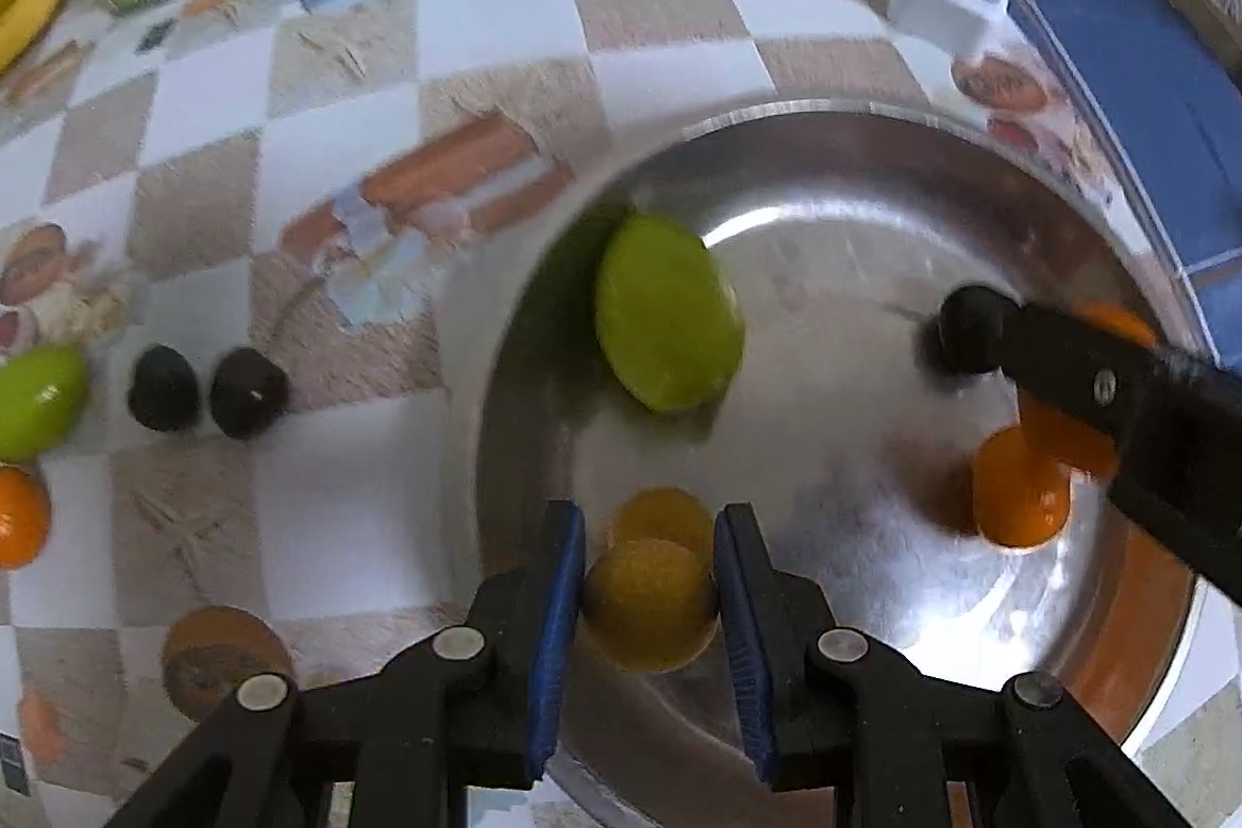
If the small orange seen at (x=1022, y=490) and the green fruit seen at (x=668, y=322) swapped places, which one would move leftward in the picture, the green fruit seen at (x=668, y=322) or the small orange seen at (x=1022, y=490)?
1) the green fruit
2) the small orange
Answer: 2
If the small orange seen at (x=1022, y=490) started tipping sideways toward the green fruit seen at (x=668, y=322), which side of the small orange seen at (x=1022, y=490), left or right as the camera sees it, would need a brace?
1) left
2) right
Answer: 1
If you swept your eyes up from the bottom edge of the picture, which of the small orange seen at (x=1022, y=490) or the green fruit seen at (x=668, y=322) would you come to first?
1) the green fruit
2) the small orange
Answer: 2
